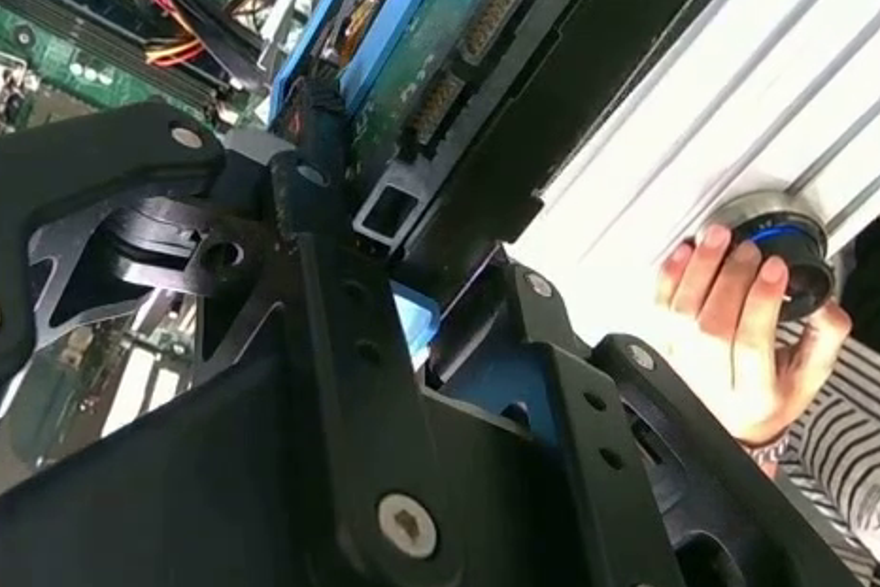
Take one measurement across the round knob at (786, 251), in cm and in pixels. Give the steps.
Actual size ~ 7.2 cm
Edges: (745, 196), (824, 302)
Size in the image = sqrt((824 - 745)**2 + (302 - 196)**2) = 132 px
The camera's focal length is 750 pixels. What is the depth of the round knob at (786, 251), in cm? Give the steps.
Distance from the camera = focal length * actual size / size in the image = 750 * 7.2 / 132 = 40.9 cm
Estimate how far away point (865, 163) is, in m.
0.431
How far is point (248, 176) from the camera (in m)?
0.120
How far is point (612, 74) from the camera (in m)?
0.113
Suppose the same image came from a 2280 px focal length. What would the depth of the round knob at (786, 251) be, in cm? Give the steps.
Distance from the camera = focal length * actual size / size in the image = 2280 * 7.2 / 132 = 124.4 cm
